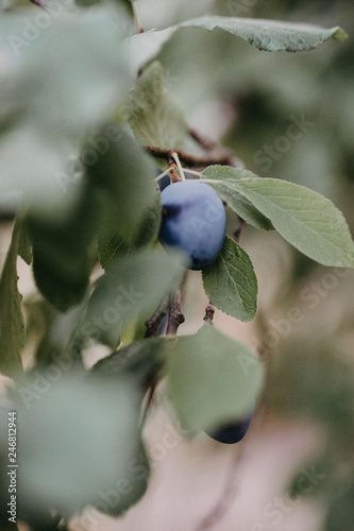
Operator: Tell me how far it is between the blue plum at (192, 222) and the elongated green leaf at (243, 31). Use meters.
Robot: The actual distance between the blue plum at (192, 222) and the elongated green leaf at (243, 31) is close to 0.087 meters.
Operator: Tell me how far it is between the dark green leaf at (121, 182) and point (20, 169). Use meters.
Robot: The actual distance between the dark green leaf at (121, 182) and point (20, 169) is close to 0.043 meters.
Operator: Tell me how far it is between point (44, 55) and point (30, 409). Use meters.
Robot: The actual distance between point (44, 55) and point (30, 409) is close to 0.120 meters.
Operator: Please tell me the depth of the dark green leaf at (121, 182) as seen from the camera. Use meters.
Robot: The depth of the dark green leaf at (121, 182) is 0.288 meters.
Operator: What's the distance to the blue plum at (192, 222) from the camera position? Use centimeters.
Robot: From the lens, the blue plum at (192, 222) is about 35.3 centimeters away.
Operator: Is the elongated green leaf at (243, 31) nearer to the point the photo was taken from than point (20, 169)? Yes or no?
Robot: No
